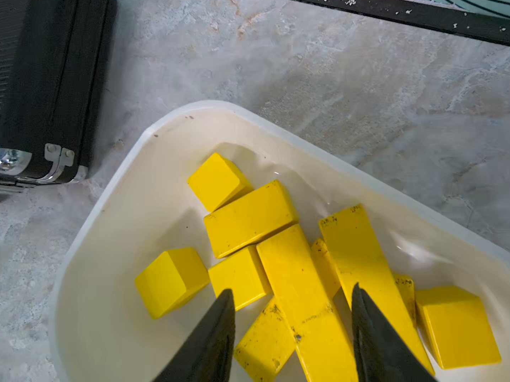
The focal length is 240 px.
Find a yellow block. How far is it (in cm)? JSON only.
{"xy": [453, 318], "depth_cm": 12.7}
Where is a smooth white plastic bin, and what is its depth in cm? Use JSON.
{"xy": [109, 344], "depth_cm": 14.4}
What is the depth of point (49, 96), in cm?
19.5
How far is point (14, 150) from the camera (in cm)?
17.2
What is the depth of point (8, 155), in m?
0.170
